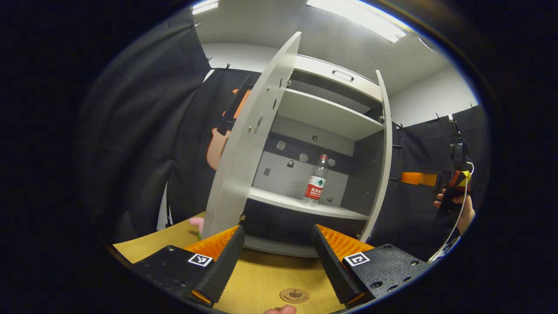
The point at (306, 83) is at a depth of 0.600 m.
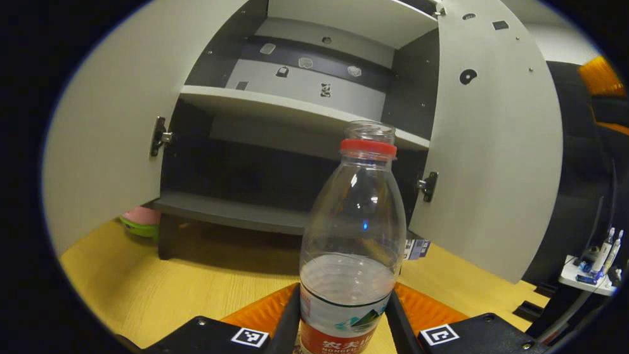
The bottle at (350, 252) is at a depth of 0.090 m.
